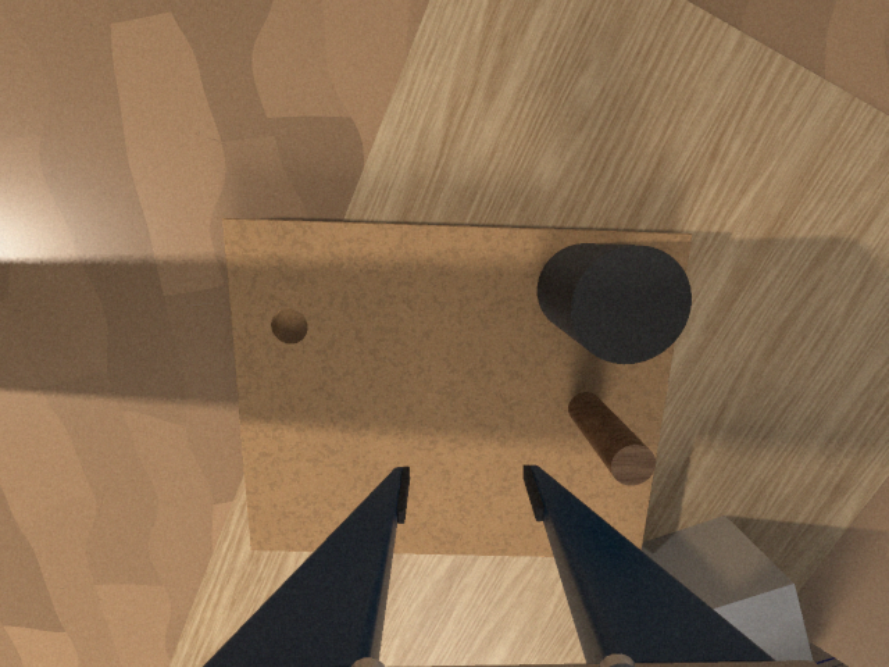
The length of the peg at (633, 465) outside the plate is 5.3 centimeters.
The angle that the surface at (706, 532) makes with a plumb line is 0 degrees.
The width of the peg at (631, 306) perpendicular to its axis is 4.1 centimeters.
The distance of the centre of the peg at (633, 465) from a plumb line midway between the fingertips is 6.5 centimeters.
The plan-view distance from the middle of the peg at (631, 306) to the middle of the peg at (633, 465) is 5.9 centimeters.
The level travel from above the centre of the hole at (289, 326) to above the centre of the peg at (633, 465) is 14.8 centimeters.
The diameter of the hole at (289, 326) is 1.7 centimeters.
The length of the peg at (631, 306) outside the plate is 5.2 centimeters.
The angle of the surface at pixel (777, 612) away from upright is 90 degrees.
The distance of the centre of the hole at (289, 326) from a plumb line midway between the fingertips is 8.3 centimeters.
